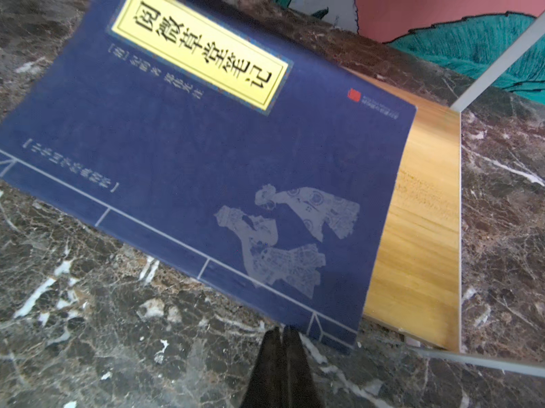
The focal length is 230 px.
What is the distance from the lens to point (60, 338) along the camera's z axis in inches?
5.60

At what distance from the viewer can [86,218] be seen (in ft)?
0.342

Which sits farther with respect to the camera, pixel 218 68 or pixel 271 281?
pixel 218 68

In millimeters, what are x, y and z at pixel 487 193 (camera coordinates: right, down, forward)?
(220, -10, 230)

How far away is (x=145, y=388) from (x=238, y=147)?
14.4 cm

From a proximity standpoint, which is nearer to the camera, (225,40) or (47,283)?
(225,40)

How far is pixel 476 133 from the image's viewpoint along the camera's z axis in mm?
265

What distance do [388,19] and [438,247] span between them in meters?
0.300

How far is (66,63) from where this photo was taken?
0.125 metres

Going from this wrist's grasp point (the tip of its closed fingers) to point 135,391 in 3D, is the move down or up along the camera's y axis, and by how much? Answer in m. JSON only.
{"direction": "down", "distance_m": 0.051}

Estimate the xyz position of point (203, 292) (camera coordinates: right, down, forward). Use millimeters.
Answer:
(-48, 58, 161)

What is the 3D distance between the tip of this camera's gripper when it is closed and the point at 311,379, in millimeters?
33

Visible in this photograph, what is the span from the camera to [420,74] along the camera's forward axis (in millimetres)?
297

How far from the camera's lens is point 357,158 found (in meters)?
0.127

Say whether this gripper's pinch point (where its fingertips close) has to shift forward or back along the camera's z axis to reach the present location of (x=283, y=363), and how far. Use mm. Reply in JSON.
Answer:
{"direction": "back", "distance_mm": 23}

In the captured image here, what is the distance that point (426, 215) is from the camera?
16.6 centimetres

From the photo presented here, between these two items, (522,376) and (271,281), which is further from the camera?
(522,376)

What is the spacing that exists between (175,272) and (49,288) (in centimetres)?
7.9

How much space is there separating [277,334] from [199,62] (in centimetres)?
13.4

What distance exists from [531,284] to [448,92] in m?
0.220

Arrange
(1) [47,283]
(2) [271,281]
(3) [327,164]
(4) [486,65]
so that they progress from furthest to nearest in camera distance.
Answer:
(4) [486,65] → (1) [47,283] → (3) [327,164] → (2) [271,281]

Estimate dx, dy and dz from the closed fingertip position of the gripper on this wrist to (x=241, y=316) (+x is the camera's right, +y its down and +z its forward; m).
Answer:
(-0.022, 0.019, 0.064)

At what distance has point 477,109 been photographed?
0.924 ft

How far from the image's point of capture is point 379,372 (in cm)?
15.2

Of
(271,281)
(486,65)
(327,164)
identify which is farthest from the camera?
(486,65)

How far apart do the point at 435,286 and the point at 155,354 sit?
18.3 cm

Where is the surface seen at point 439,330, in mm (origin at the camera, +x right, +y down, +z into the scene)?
(100, 71, 133)
